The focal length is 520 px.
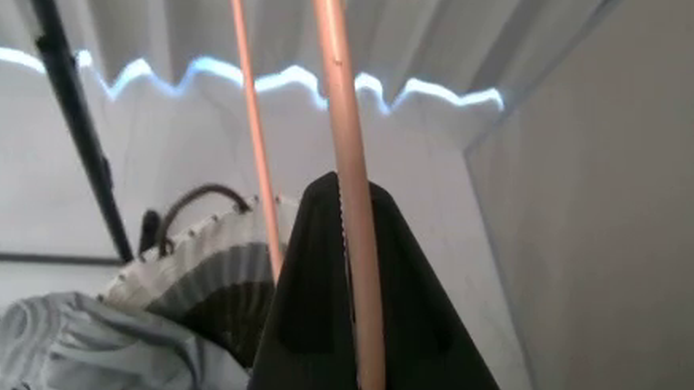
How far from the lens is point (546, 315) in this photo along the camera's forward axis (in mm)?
1186

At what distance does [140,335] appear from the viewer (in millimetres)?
706

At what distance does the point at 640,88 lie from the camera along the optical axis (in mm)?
1034

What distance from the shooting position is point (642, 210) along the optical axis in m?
0.999

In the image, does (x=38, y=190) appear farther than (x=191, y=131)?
No

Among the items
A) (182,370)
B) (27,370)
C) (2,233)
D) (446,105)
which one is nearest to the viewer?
(27,370)

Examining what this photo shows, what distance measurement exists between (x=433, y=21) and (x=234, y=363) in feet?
3.054

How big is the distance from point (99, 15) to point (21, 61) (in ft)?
1.078

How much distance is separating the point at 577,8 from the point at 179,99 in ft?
3.456

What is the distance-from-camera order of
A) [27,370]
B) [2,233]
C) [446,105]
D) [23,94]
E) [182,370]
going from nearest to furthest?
[27,370] < [182,370] < [2,233] < [23,94] < [446,105]

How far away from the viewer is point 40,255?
1082 mm

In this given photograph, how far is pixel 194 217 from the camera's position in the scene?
1215 millimetres

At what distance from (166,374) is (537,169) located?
94.0 cm

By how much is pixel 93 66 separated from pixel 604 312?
4.458ft

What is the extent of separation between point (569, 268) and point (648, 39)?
47.6cm

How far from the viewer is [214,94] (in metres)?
1.415

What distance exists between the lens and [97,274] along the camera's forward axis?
3.599 feet

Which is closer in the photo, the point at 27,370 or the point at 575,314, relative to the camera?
the point at 27,370

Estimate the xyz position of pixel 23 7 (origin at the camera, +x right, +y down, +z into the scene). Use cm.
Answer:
(-77.2, -44.9, 116.7)

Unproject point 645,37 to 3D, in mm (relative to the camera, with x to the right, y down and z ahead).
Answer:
(565, -300, 1038)

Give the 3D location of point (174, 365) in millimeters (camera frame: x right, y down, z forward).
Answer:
(-279, 274, 802)

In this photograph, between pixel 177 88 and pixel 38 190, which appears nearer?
pixel 38 190

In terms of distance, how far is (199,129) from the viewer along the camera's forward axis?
1352mm
